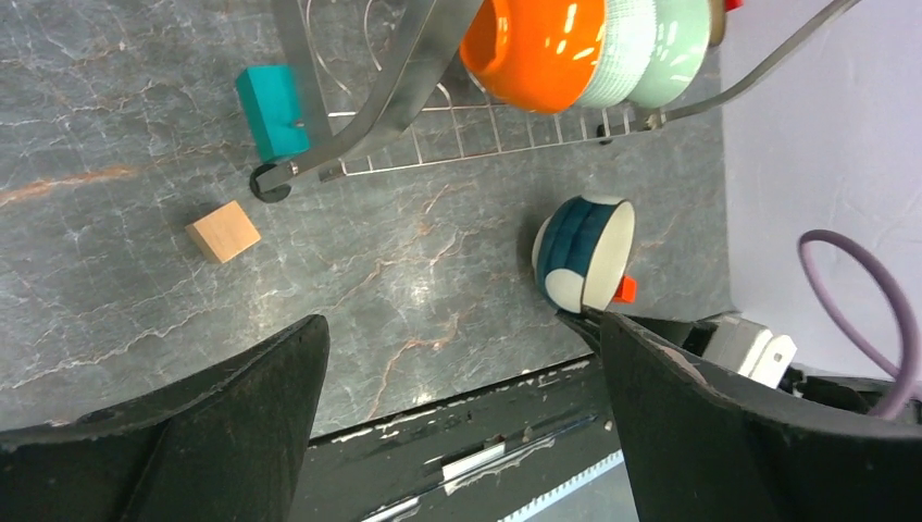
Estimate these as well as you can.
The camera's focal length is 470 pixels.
Prompt: how far is the teal bowl at pixel (x=670, y=81) off the gripper centerline, left or right, in cm? Round it. Just the number. Use signs: + is right.
Response: 17

Prompt: how far till the fingertips are even with the teal block
Answer in cm. Round it. Just the number.
Response: 16

Prompt: How far do the fingertips need to slide left or right to match up with the teal block, in cm? Round it. Just the number. Use signs: + is right.
Response: -11

